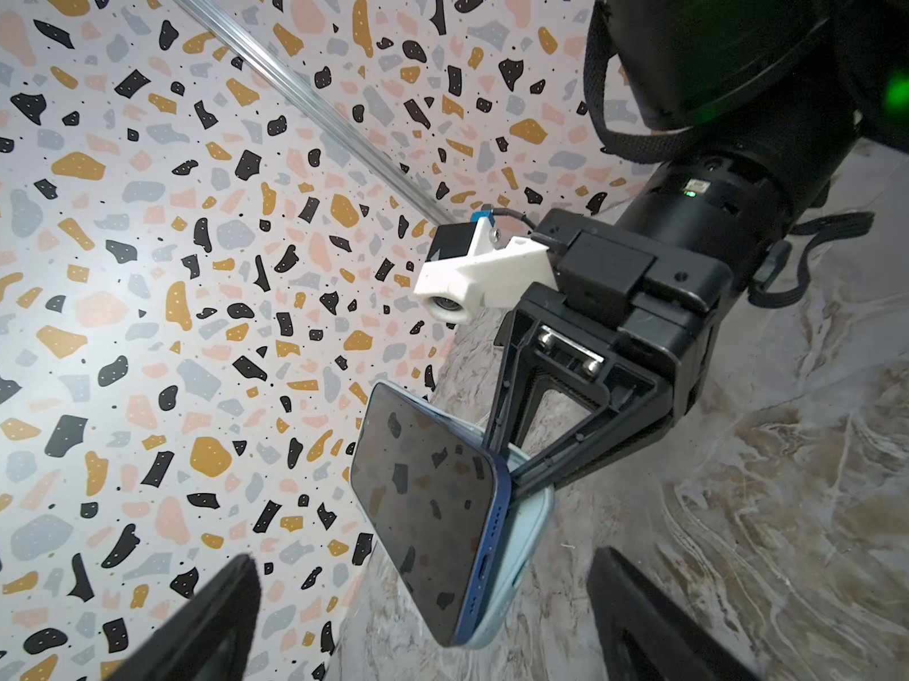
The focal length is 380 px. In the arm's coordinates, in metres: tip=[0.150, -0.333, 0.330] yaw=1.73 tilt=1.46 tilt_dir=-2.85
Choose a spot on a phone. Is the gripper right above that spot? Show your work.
Phone: at (431, 486)
Spot straight below the gripper: below the image
Gap right in the image ≈ -0.036 m
Gap up in the image ≈ 0.065 m
Image right, in the arm's axes = (cos(yaw), sin(yaw)) = (cos(1.73), sin(1.73)) = (-0.159, 0.987)
Image up, in the arm's axes = (-sin(yaw), cos(yaw)) = (-0.987, -0.159)
Move = gap right × image right + gap up × image up = -0.036 × (-0.159, 0.987) + 0.065 × (-0.987, -0.159) = (-0.058, -0.046) m
Target = tip + move = (0.150, -0.333) + (-0.058, -0.046) = (0.092, -0.379) m
Distance to move = √((-0.058)² + (-0.046)²) = 0.074 m
Lined up (within 0.02 m)? 0.074 ≥ 0.02, so no
